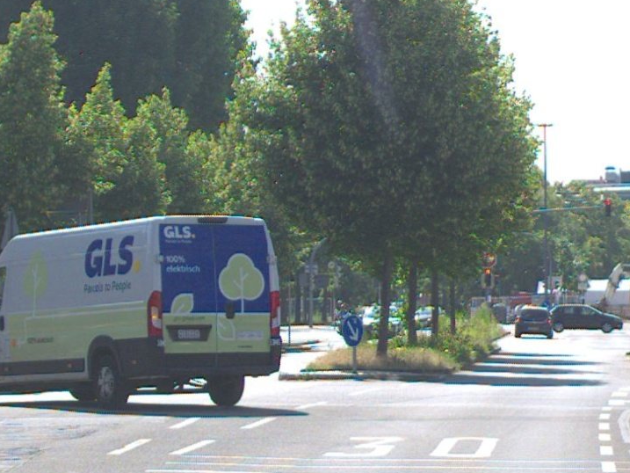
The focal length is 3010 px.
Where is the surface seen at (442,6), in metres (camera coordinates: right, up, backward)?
(2.62, 4.67, -61.73)

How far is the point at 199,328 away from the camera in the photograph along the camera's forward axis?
3970 centimetres

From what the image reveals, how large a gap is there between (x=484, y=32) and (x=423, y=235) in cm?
448

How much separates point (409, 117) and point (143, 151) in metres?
5.91

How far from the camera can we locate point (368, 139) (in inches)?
2401

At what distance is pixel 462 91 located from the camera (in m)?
61.1

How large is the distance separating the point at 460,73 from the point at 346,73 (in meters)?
2.36

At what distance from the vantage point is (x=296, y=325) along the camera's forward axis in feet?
133

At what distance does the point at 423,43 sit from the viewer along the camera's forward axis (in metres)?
60.8

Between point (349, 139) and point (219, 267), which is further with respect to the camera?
point (349, 139)

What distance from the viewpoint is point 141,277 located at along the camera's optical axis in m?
40.7

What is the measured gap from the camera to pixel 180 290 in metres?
39.7

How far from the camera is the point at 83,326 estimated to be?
4205 centimetres

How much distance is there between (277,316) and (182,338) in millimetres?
1449

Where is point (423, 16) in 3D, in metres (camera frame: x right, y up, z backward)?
(2.22, 4.43, -61.17)

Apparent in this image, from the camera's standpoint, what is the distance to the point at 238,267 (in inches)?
1576

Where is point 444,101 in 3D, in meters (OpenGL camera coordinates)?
(2.60, 2.70, -60.77)

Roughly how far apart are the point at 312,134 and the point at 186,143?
42.4 ft

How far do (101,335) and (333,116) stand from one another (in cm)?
2055
